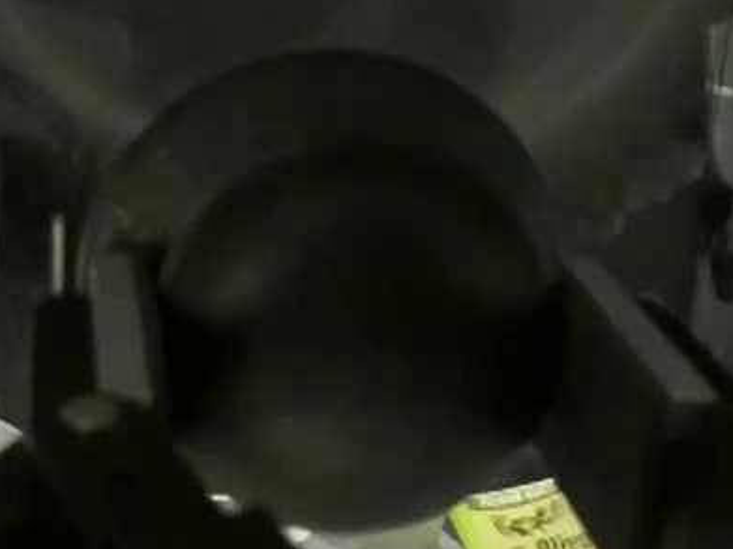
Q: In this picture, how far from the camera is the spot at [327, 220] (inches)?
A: 6.3 in
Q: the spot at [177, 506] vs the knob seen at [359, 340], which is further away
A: The knob seen at [359, 340]
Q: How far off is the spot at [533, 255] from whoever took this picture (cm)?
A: 16.7 cm
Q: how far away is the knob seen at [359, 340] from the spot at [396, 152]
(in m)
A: 0.023 m
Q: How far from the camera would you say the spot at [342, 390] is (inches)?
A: 6.3 in
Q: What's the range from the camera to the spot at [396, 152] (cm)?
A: 16.5 cm
